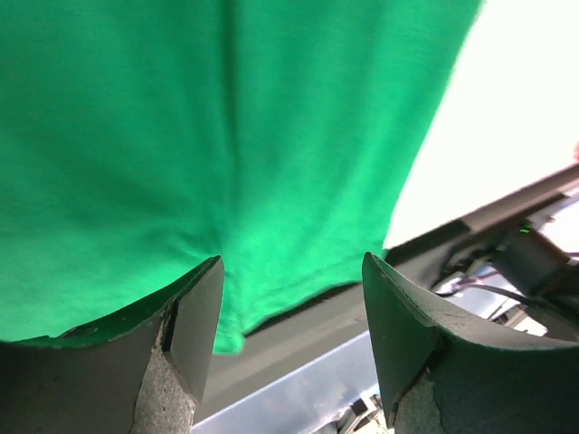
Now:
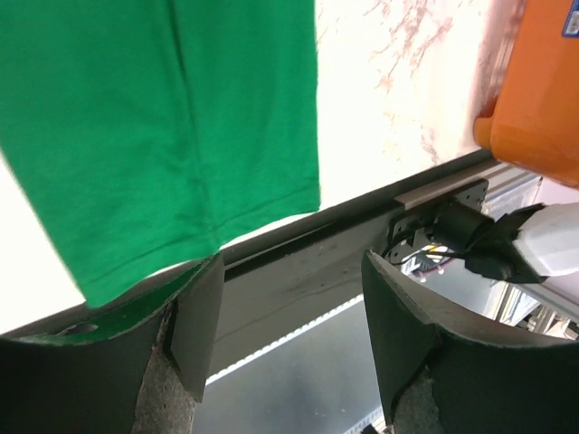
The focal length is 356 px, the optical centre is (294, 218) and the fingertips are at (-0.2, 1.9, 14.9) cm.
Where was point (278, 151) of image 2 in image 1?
[345, 217]
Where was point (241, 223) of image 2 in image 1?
[274, 302]
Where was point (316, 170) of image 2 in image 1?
[385, 233]
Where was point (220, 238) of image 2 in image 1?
[245, 322]
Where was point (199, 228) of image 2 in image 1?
[221, 327]
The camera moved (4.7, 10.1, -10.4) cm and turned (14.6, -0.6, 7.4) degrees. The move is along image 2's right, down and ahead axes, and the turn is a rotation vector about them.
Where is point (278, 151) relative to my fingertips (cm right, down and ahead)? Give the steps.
Match in image 1: (345, 217)
Lens distortion: small
With the camera's turn undone = (345, 217) rotated by (-14.6, 0.6, -7.4) degrees = (356, 302)
Disparity in y = 302 - 151 = 151 px
Pixels from centre = 302 - 218 = 84 px
Depth = (focal length * move down - pixels from centre * move ahead) / disparity = (356 * 10.1 - 84 * (-10.4)) / 151 = (3595.6 - (-873.6)) / 151 = 4469.2 / 151 = 29.6 cm
Right of the camera = (x - centre x) * depth / focal length = (278 - 294) * 29.6 / 356 = -1.3 cm
Down from the camera = (y - centre y) * depth / focal length = (151 - 218) * 29.6 / 356 = -5.6 cm
From the fingertips = (right, down, depth) - fingertips = (-1.3, -5.6, 29.6) - (-0.2, 1.9, 14.9) = (-1.1, -7.5, 14.7) cm
Between the fingers? no
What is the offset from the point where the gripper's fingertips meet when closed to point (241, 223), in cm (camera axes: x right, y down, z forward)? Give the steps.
Match in image 1: (274, 302)
Lens distortion: small
With the camera's turn undone = (274, 302) rotated by (-14.6, 0.6, -7.4) degrees = (294, 408)
Disparity in y = 408 - 223 = 185 px
Pixels from centre = 408 - 218 = 190 px
Depth = (focal length * move down - pixels from centre * move ahead) / disparity = (356 * 10.1 - 190 * (-10.4)) / 185 = (3595.6 - (-1976)) / 185 = 5571.6 / 185 = 30.1 cm
Right of the camera = (x - centre x) * depth / focal length = (241 - 294) * 30.1 / 356 = -4.5 cm
Down from the camera = (y - centre y) * depth / focal length = (223 - 218) * 30.1 / 356 = 0.4 cm
From the fingertips = (right, down, depth) - fingertips = (-4.5, 0.4, 30.1) - (-0.2, 1.9, 14.9) = (-4.3, -1.5, 15.2) cm
Between the fingers? no
